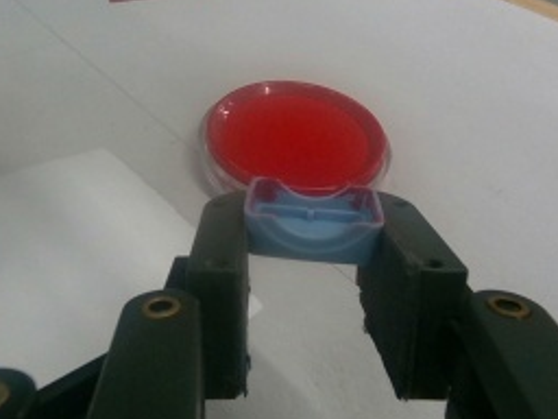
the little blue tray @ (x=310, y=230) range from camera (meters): 0.079
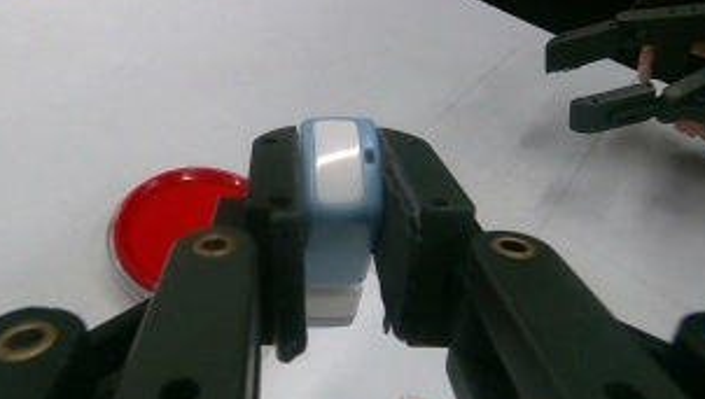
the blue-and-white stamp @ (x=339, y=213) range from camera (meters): 0.100
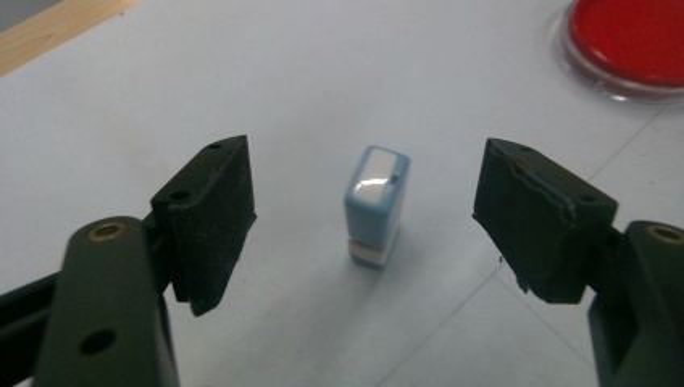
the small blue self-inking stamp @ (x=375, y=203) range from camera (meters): 0.099
